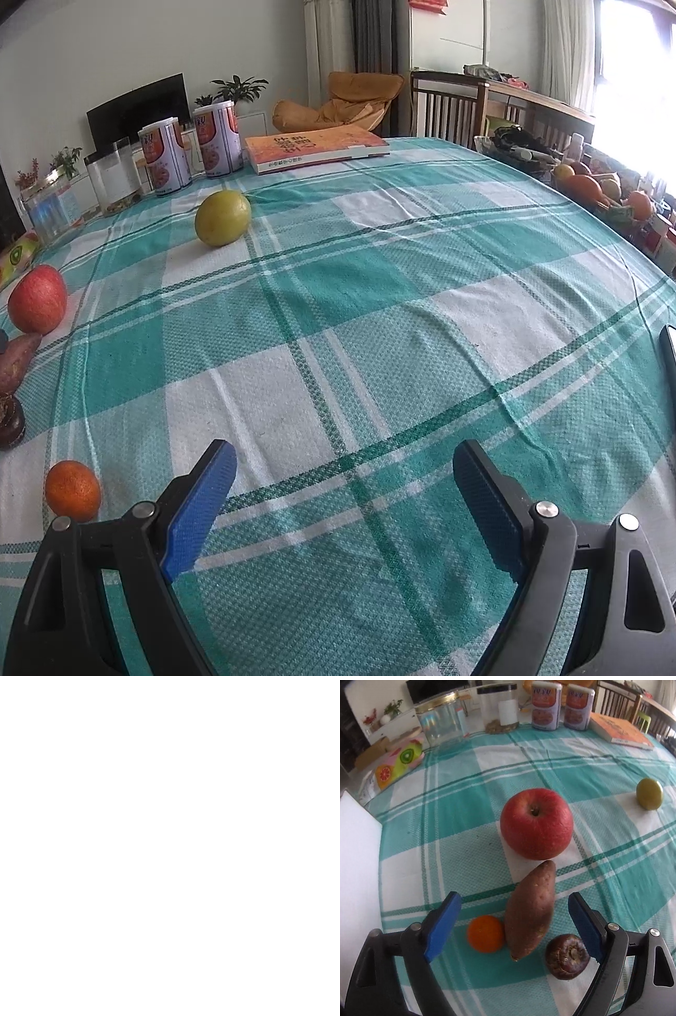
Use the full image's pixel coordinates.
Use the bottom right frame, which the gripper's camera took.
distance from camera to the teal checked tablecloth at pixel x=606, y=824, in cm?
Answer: About 17.6 cm.
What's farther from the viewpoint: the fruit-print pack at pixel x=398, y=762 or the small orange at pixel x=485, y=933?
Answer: Probably the fruit-print pack.
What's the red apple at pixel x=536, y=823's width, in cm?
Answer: Somewhere near 6.2 cm.
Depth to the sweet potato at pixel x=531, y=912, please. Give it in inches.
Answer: Roughly 3.9 in from the viewpoint.
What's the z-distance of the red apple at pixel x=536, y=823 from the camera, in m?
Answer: Depth: 0.120 m.
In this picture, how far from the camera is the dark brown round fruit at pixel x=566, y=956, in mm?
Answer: Maybe 104 mm.
